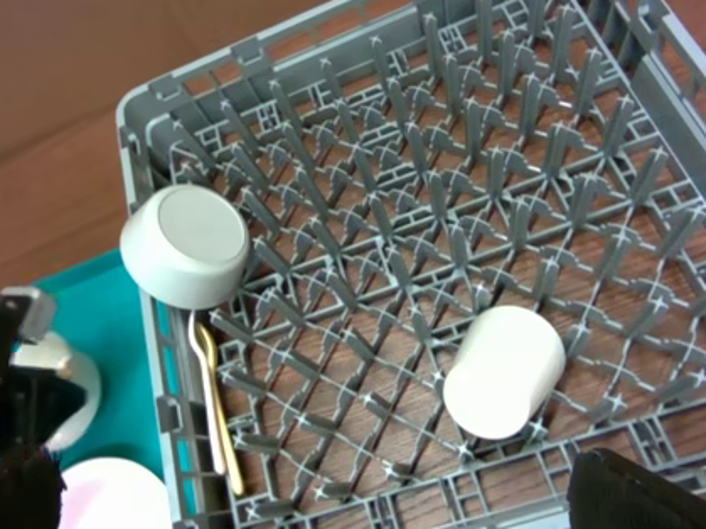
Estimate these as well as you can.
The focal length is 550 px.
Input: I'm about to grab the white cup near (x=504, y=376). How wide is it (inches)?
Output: ~2.5 inches.
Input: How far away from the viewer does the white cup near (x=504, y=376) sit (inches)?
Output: ~13.7 inches.
